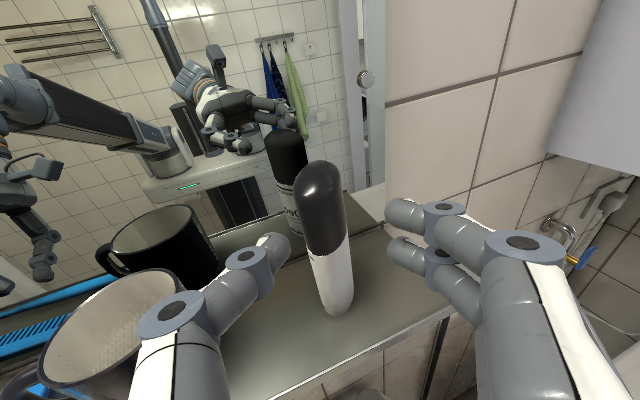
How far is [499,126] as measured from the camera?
293 mm

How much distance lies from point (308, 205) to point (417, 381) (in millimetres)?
857

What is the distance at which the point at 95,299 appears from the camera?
0.178 meters

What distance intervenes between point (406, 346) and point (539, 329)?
0.617 meters

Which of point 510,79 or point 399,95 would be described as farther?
point 510,79

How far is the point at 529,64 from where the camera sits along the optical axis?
0.860 feet

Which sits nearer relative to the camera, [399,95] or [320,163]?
[320,163]

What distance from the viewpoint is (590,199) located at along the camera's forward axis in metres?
0.501

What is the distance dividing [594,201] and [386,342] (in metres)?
0.634

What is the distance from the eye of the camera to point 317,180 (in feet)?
0.477

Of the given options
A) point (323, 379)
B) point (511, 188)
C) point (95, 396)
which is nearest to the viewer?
point (95, 396)

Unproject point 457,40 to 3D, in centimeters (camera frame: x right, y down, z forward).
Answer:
(13.0, -15.1, 21.7)

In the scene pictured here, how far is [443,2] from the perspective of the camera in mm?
196

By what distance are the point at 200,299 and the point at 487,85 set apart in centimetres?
33.0

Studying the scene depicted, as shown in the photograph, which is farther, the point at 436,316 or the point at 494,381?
the point at 436,316

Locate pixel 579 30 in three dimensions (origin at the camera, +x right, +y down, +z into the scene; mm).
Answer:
(299, -195, 264)

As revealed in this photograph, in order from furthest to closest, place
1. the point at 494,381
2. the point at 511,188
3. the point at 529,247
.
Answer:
the point at 511,188 → the point at 529,247 → the point at 494,381

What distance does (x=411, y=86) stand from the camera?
22.3cm

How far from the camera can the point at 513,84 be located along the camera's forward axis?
26.8cm

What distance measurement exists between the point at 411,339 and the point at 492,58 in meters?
0.555

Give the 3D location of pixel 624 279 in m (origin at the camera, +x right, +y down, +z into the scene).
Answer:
(0.817, 0.213, 0.613)

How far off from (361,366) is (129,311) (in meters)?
0.482

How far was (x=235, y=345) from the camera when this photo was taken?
0.684ft
